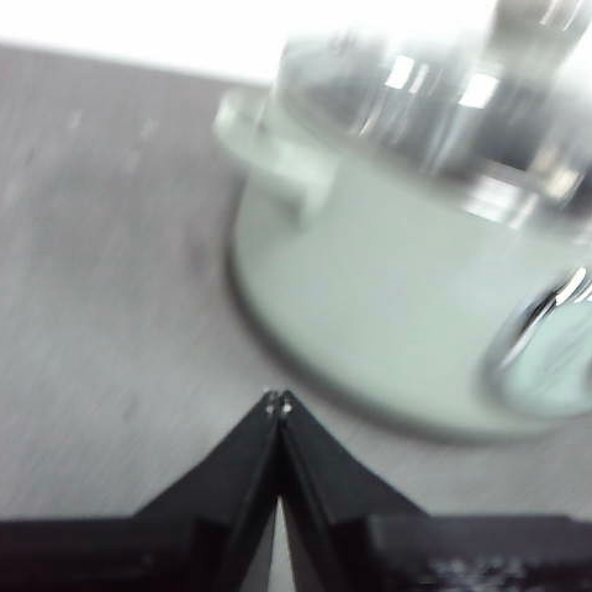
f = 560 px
The pot at column 416, row 285 is located 0.124 meters from the end effector's fingertips.
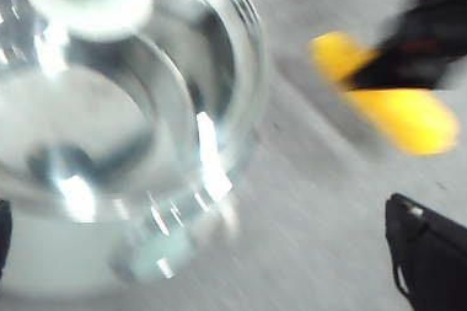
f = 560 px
The corn at column 388, row 103 is located 0.341 meters from the end effector's fingertips.
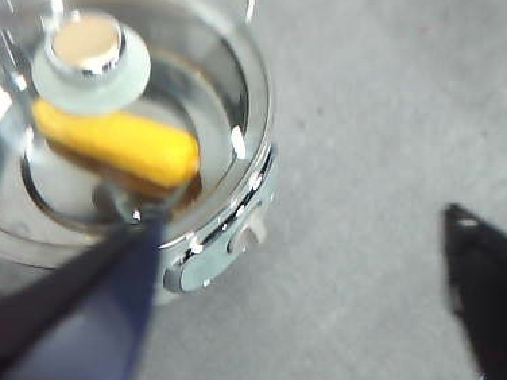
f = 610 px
The corn is located 0.361 meters from the end effector's fingertips.
